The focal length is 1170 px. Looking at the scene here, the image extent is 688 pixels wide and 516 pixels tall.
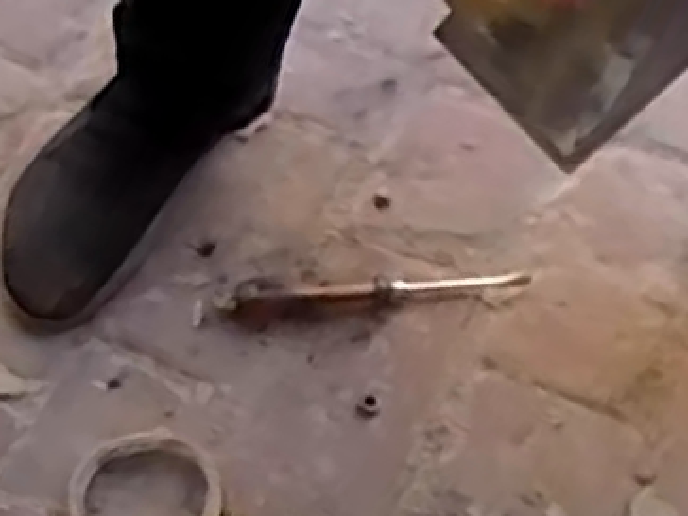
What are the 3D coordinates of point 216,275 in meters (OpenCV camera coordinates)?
(-0.088, 0.012, 0.799)

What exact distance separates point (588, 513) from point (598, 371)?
0.338 ft

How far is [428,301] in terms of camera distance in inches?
31.51

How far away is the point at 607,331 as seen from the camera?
796mm

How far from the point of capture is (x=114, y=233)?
0.761 metres

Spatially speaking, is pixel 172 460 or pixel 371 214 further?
pixel 371 214

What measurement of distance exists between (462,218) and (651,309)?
0.142 m

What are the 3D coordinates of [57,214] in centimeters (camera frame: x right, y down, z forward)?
(-18.7, -2.9, 75.6)

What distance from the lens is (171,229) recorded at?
32.15 inches

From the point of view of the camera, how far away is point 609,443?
2.449ft

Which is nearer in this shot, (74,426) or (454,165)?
(74,426)

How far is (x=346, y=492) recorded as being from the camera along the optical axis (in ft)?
2.323

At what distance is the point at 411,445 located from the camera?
0.730 meters

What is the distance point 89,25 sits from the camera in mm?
919

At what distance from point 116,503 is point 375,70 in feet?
1.384

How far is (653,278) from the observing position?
830 millimetres

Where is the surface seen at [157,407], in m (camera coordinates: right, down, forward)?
(-0.118, 0.095, 0.735)

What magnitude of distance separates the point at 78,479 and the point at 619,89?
0.410m

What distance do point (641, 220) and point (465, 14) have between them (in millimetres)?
455

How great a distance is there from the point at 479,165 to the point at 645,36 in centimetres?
45.0

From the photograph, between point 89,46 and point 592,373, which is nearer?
point 592,373
